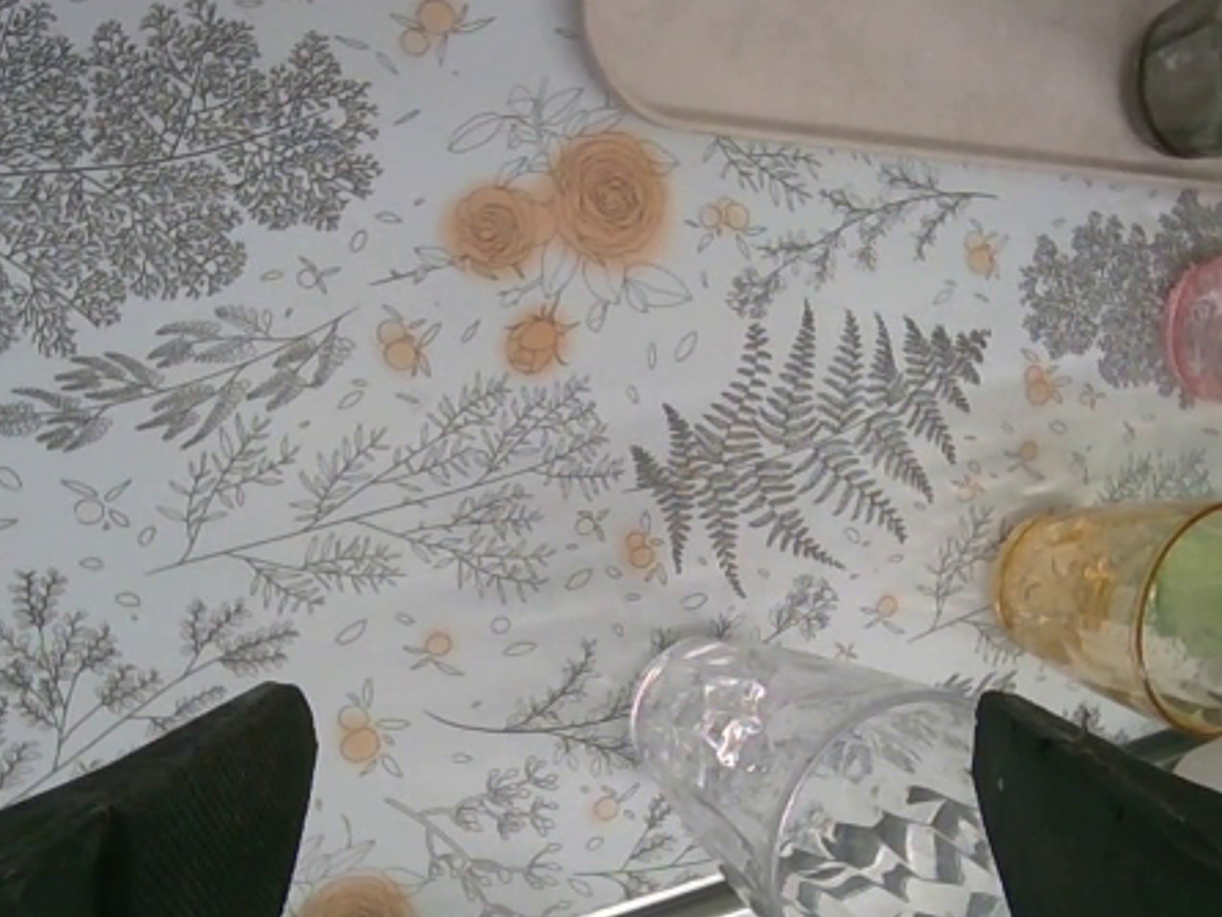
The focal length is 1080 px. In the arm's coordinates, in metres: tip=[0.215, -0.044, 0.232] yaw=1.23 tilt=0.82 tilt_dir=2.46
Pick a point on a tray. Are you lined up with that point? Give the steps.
Tray: pixel (943, 37)
Going straight down, the gripper lands at: (418, 559)
Gap right in the image ≈ 0.196 m
Gap up in the image ≈ 0.188 m
Image right, in the arm's axes = (cos(yaw), sin(yaw)) = (cos(1.23), sin(1.23)) = (0.334, 0.942)
Image up, in the arm's axes = (-sin(yaw), cos(yaw)) = (-0.942, 0.334)
Move = gap right × image right + gap up × image up = 0.196 × (0.334, 0.942) + 0.188 × (-0.942, 0.334) = (-0.112, 0.247) m
Goal = tip + move = (0.215, -0.044) + (-0.112, 0.247) = (0.103, 0.203) m
Distance to move = √((-0.112)² + 0.247²) = 0.271 m
Lined up (within 0.02 m)? 0.271 ≥ 0.02, so no
